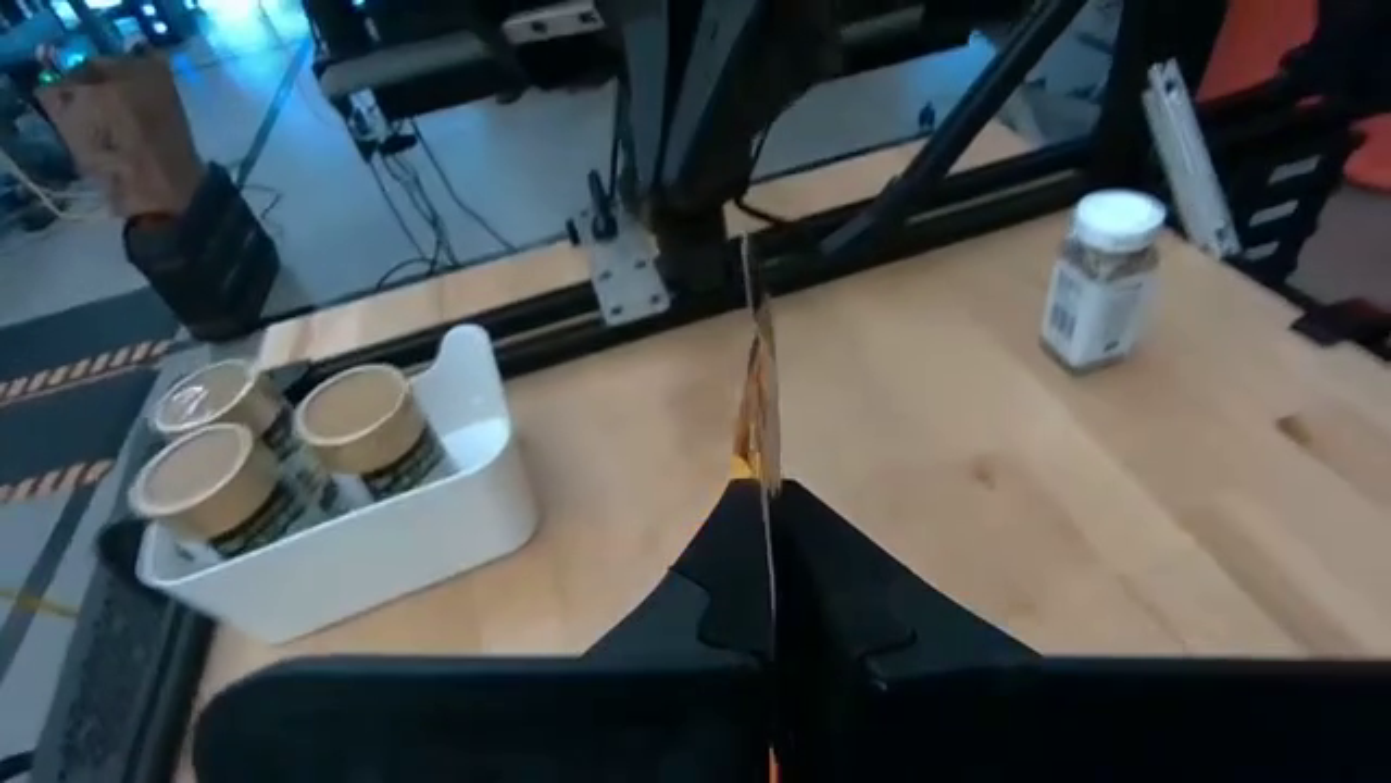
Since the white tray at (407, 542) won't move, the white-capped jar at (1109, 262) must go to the left in the image to meet it.
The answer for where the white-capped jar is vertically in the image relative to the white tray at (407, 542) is up.
